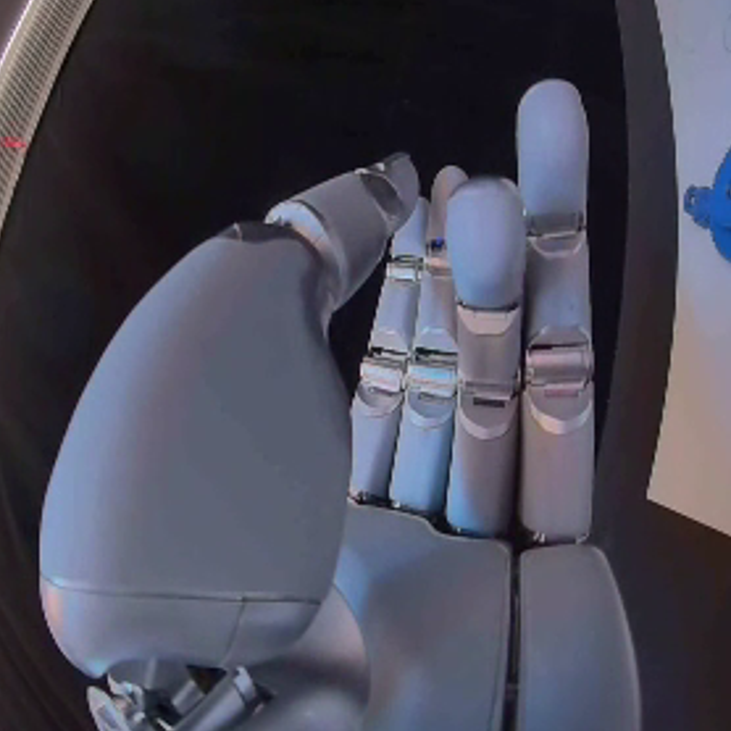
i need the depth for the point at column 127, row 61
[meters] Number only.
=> 0.771
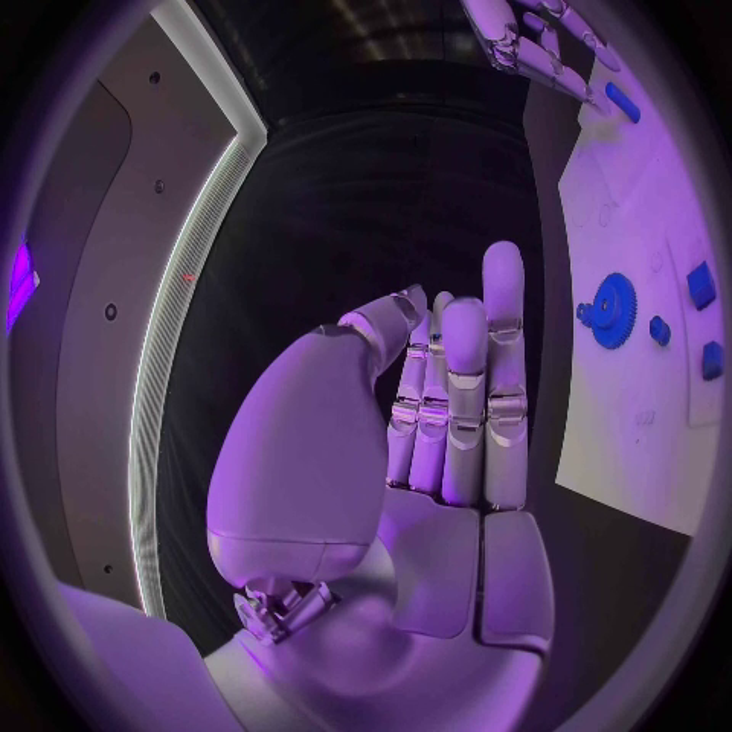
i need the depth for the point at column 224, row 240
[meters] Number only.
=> 1.082
